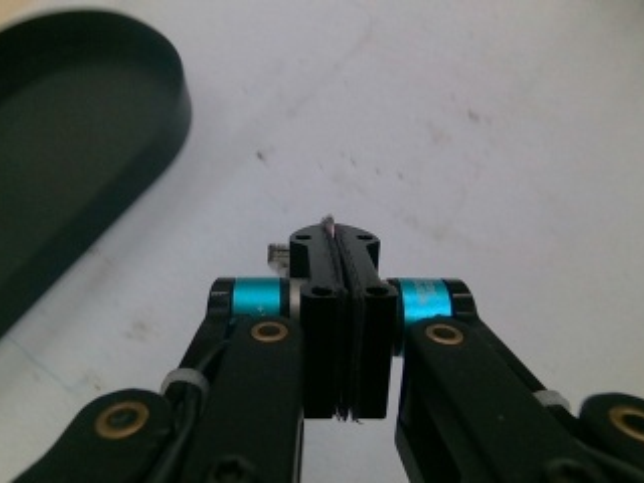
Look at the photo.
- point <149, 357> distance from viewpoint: 0.212 metres
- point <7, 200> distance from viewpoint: 0.248 metres
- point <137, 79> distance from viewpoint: 0.297 metres
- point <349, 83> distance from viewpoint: 0.308 metres
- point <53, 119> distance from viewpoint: 0.278 metres
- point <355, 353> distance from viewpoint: 0.085 metres
